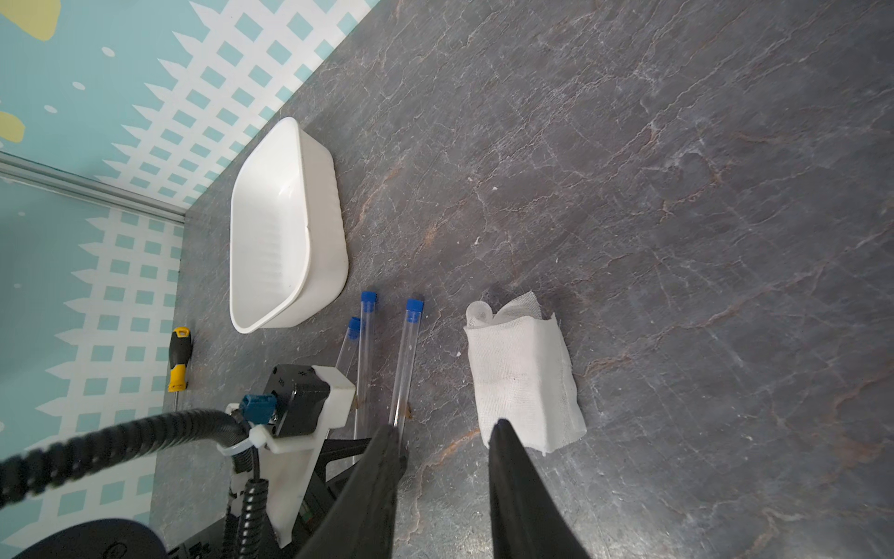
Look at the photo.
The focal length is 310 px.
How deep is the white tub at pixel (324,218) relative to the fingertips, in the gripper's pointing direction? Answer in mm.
284 mm from the fingertips.
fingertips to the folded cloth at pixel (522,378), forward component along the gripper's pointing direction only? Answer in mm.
90 mm.
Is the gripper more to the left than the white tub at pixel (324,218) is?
No
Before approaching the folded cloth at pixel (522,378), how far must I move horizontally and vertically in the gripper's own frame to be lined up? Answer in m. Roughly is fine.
The gripper should go 0.05 m to the right and 0.06 m down.
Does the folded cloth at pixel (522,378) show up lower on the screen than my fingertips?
No.
